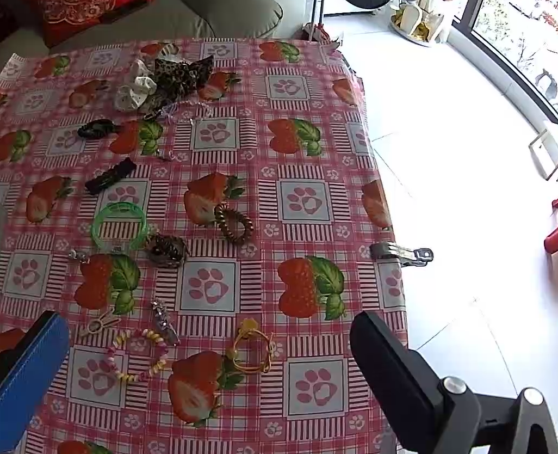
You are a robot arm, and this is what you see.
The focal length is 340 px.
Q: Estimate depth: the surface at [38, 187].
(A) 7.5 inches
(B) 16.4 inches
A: B
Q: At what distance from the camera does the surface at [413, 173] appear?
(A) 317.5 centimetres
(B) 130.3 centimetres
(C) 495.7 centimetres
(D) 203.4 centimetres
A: B
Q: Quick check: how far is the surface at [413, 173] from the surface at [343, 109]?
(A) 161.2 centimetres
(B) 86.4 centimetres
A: B
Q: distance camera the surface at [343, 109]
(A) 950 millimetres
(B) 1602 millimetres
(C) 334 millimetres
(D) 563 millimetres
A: D
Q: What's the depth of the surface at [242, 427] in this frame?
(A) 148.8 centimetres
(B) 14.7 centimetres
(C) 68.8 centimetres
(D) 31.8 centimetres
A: D
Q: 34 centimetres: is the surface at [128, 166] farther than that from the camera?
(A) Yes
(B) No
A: A
